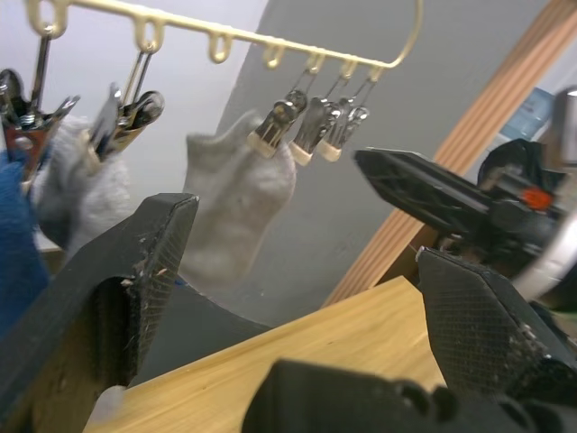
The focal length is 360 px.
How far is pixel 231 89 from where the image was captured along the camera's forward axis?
3.220 ft

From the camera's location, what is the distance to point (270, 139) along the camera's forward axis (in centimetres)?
22.3

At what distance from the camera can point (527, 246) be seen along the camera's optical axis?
0.499 feet

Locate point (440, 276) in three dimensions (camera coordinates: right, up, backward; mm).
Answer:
(40, -16, -94)

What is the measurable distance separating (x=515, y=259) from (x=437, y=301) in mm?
85

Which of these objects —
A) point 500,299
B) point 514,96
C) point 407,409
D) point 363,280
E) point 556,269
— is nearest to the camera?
point 407,409

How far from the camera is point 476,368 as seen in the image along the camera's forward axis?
0.076 meters

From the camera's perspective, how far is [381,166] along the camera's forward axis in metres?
0.176

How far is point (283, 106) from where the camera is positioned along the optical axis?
8.00 inches

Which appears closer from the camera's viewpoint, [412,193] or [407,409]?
[407,409]

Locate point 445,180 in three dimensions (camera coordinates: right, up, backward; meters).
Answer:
(0.074, 0.017, -0.168)

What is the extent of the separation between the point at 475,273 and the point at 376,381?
1.59 inches

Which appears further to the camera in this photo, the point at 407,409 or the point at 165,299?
the point at 165,299

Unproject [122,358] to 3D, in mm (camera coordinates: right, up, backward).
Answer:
(-32, -27, -67)

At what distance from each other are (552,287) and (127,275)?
165 millimetres

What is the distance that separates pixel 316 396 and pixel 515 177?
0.538 ft

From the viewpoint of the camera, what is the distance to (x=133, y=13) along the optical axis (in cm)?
13.9

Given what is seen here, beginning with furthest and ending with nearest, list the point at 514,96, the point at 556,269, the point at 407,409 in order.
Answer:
the point at 514,96 > the point at 556,269 > the point at 407,409

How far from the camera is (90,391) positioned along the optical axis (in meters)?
0.062

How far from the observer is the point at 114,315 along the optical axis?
0.063m

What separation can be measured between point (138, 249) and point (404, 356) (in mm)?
412

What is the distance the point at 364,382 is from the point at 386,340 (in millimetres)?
414

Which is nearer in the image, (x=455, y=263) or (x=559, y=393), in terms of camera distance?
(x=559, y=393)
